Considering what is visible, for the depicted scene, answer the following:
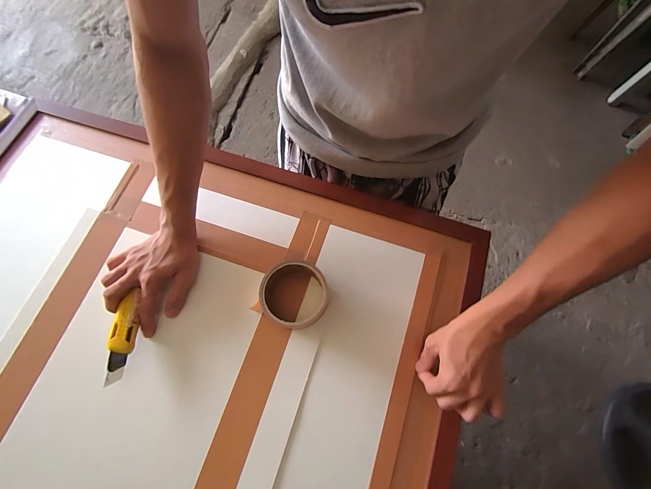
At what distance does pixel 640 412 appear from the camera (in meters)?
1.075

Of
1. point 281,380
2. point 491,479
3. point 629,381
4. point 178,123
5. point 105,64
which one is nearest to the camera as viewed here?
point 178,123

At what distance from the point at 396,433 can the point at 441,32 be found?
0.422 m

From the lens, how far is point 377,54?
0.215 meters

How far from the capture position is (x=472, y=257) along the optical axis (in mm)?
440

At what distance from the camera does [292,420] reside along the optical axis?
14.67 inches

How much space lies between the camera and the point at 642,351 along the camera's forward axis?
1.183 meters

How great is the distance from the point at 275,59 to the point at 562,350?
202.0cm

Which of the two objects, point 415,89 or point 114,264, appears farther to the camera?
point 114,264

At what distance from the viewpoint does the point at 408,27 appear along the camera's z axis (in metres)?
0.181

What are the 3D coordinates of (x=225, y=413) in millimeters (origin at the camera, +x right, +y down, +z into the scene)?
(-129, 219, 374)

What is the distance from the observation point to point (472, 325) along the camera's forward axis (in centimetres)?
32.3

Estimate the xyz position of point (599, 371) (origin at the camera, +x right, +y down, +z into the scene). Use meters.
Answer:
(1.102, 0.509, 1.158)

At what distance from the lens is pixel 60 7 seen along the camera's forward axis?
1.762 metres

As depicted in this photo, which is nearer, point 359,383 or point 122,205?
point 359,383

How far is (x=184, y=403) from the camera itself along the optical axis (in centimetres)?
38.7

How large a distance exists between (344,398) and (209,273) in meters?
0.260

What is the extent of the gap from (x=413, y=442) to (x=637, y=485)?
1.302 metres

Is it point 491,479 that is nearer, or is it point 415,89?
point 415,89

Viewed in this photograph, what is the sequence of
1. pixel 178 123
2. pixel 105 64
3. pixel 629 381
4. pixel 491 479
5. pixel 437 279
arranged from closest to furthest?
pixel 178 123 → pixel 437 279 → pixel 491 479 → pixel 629 381 → pixel 105 64

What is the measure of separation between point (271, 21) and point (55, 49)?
124.8 centimetres

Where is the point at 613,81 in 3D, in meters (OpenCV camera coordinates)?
(1.620, -0.920, 1.623)

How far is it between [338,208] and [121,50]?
199.4cm
